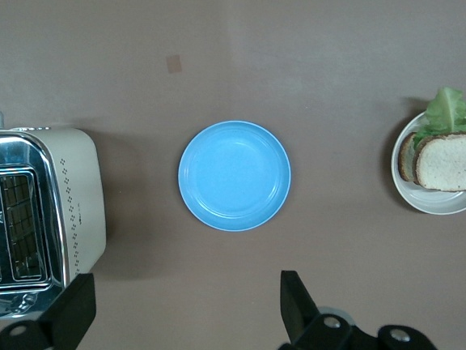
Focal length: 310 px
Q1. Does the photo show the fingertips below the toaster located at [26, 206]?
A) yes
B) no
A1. A)

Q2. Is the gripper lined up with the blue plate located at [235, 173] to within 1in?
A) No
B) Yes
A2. A)

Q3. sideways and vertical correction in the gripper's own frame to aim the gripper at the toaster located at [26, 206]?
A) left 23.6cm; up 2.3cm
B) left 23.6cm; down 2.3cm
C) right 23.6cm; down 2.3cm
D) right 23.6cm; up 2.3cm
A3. B)

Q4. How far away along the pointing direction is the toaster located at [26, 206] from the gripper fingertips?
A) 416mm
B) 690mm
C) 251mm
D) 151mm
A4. C)

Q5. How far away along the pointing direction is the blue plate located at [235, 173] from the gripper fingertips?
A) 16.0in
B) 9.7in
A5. A)

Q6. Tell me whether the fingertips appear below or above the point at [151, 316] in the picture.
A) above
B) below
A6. A)

